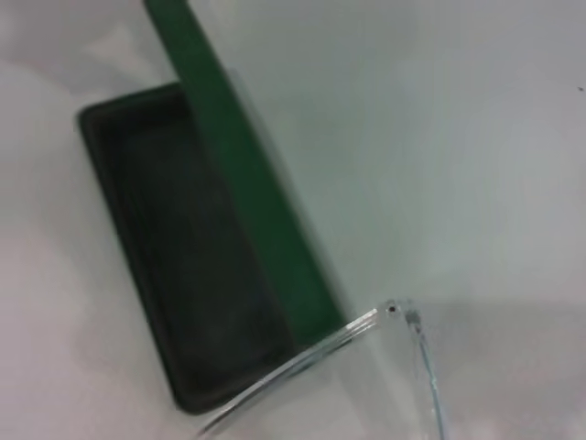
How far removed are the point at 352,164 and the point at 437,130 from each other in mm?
58

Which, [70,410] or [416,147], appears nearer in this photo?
[70,410]

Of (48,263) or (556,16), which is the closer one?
(48,263)

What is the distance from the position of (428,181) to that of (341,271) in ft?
0.25

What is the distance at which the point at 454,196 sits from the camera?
0.31m

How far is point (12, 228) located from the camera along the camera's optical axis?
10.80 inches

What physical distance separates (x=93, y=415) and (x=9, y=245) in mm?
92

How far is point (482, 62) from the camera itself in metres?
0.35

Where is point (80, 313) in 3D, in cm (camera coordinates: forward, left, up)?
(26.5, 10.4, -4.4)

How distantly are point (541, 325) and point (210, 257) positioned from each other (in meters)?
0.17

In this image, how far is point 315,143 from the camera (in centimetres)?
31.7

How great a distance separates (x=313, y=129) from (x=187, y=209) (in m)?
0.09

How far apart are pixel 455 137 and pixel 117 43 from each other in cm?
20.4

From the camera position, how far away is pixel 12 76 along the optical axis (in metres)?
0.30

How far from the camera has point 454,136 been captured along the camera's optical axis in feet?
1.08

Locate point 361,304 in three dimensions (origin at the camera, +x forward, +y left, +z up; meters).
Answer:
(0.283, -0.032, -0.043)

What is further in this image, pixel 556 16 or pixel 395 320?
pixel 556 16

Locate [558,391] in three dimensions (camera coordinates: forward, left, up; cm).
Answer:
(27.7, -12.9, -8.4)

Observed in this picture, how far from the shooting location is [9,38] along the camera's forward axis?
1.031 ft

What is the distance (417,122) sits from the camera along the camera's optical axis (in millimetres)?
331

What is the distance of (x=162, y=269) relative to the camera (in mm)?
279
